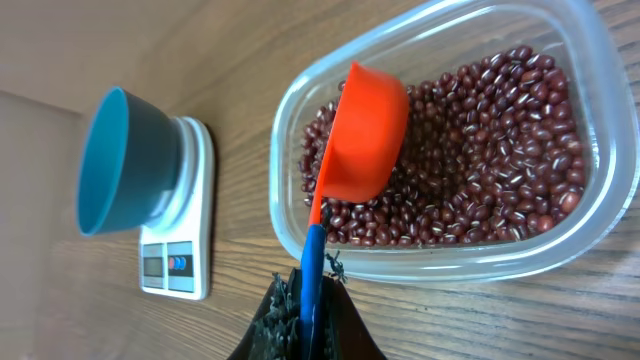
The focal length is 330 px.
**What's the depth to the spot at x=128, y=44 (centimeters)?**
63 cm.

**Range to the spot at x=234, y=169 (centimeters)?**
36 cm.

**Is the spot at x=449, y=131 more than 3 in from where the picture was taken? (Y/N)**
Y.

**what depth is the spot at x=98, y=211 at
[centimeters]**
40 cm.

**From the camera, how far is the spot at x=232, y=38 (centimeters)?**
42 cm.

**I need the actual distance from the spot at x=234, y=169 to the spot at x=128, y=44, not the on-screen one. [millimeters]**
462 mm.

